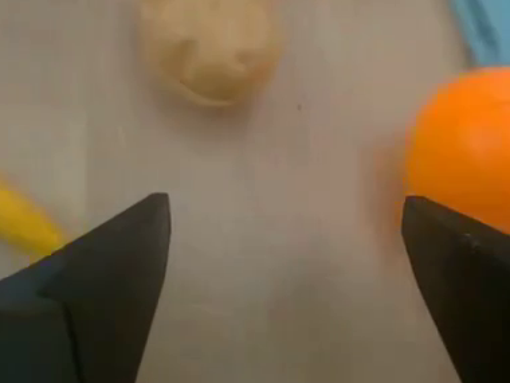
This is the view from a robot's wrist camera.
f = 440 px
Horizontally, the orange ball seen at column 505, row 160 is offset from the gripper to the right.
For the fingers to point right at the orange ball seen at column 505, row 160, the wrist-cam view says move up.
Measured along the approach axis, the fingertips are short of the orange ball seen at column 505, row 160 by 0.4 inches.
